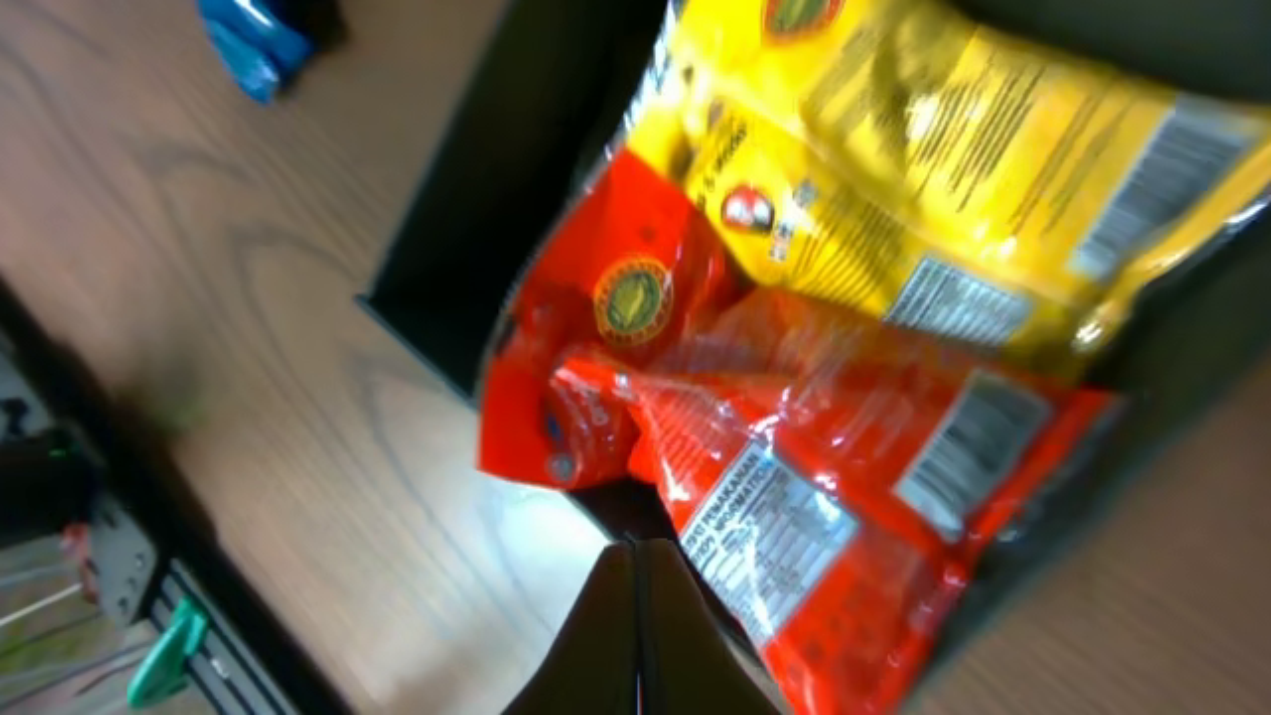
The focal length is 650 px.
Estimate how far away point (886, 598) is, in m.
0.139
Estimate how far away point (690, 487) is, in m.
0.152
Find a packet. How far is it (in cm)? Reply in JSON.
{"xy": [845, 449], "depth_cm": 14.5}
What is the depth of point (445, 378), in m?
0.195
